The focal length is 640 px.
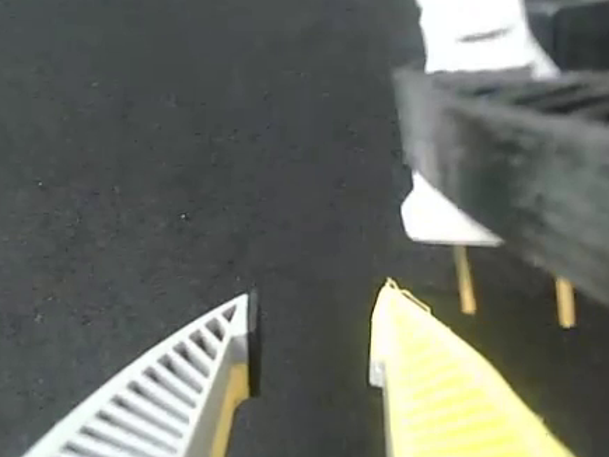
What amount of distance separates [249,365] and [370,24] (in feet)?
0.706

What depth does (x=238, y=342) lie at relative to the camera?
4.39 inches

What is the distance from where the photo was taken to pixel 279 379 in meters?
0.201

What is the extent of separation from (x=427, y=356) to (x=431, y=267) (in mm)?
116

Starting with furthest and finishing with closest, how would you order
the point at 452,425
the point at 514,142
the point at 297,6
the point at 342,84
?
1. the point at 297,6
2. the point at 342,84
3. the point at 452,425
4. the point at 514,142

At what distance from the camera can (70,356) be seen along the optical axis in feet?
0.688

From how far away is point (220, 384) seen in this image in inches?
4.06

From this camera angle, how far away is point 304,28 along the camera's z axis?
0.292 meters

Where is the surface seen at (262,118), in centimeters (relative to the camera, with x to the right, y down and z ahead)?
(-1.7, -4.6, 26.3)

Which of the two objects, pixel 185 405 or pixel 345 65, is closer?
pixel 185 405

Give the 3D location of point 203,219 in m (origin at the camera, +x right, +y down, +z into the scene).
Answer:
(-0.038, -0.003, 0.237)

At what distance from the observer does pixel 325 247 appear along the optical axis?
0.227m

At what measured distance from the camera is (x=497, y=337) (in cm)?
20.5

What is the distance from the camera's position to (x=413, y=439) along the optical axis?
0.296ft

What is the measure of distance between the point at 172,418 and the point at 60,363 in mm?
133

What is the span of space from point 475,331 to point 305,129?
0.104 meters

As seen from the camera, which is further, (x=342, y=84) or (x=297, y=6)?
(x=297, y=6)

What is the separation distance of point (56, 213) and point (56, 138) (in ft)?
0.131

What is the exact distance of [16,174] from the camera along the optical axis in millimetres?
254

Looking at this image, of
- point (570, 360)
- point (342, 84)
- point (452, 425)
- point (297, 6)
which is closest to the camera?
point (452, 425)

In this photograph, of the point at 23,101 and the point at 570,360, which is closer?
the point at 570,360

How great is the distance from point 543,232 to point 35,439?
0.179 meters

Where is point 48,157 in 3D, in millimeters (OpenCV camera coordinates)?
(-105, -29, 258)
